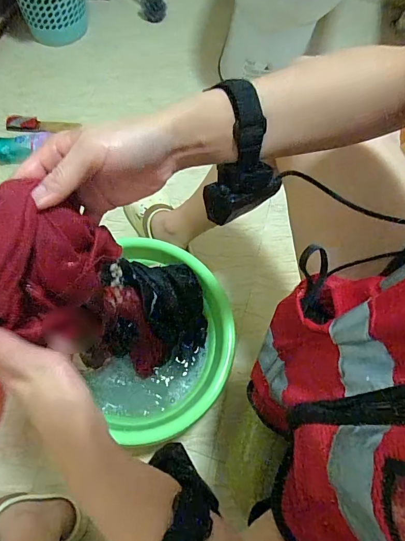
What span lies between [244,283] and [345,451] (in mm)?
574

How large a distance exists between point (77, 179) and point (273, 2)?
32.91 inches

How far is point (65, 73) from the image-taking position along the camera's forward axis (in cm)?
108.6

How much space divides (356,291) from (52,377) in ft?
1.034

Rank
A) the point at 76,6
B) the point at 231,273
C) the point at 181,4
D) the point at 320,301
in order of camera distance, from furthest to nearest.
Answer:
the point at 181,4, the point at 76,6, the point at 231,273, the point at 320,301

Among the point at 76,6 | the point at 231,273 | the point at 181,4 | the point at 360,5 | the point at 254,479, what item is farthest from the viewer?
the point at 360,5

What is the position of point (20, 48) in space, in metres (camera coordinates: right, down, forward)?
(-0.573, -0.698, 0.996)

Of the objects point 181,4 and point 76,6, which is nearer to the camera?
point 76,6

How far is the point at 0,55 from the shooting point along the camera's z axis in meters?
0.973

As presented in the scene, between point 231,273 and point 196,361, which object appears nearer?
point 196,361

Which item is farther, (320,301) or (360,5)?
(360,5)

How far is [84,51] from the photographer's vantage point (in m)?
1.102

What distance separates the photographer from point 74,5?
96.7 cm

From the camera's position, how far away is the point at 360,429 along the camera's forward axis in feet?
0.916

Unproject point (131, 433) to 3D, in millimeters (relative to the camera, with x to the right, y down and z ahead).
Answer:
(-117, 258, 577)

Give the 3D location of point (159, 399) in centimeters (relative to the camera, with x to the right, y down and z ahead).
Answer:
(-8.6, 23.5, 67.0)

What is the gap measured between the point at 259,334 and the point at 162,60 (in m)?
1.006

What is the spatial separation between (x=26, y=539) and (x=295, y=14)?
1152mm

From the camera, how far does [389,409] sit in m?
0.269

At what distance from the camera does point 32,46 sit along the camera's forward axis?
1.014 metres

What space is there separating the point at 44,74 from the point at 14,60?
9.4cm

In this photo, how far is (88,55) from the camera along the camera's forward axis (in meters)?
1.112

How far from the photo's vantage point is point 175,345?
2.255 feet
